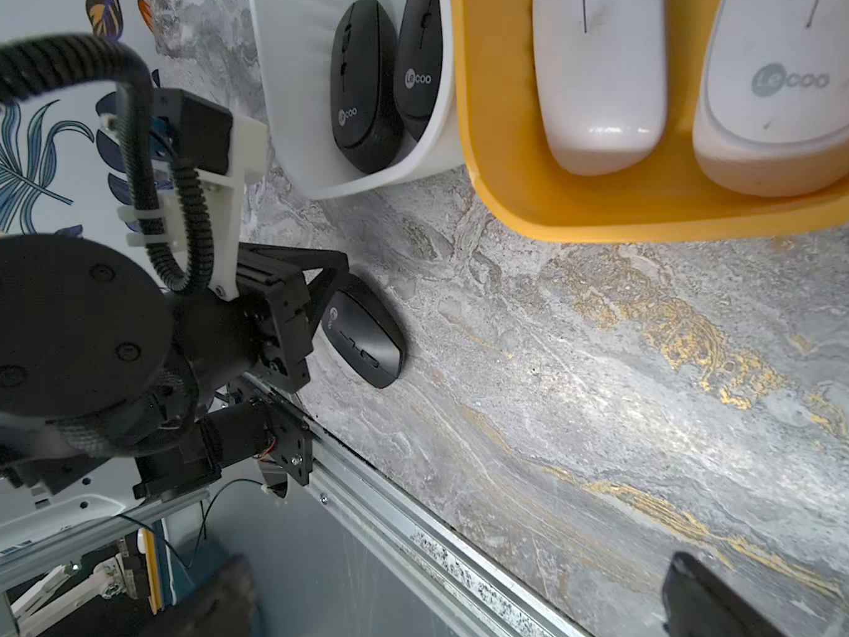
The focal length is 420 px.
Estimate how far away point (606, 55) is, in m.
0.166
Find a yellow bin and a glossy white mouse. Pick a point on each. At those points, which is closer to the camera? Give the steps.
Yellow bin: at (542, 195), depth ≈ 18.7 cm
Glossy white mouse: at (596, 16), depth ≈ 16.5 cm
Compare the depths: 16.5 < 18.7
Closer: glossy white mouse
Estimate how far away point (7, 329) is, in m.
0.130
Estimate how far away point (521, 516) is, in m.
0.289
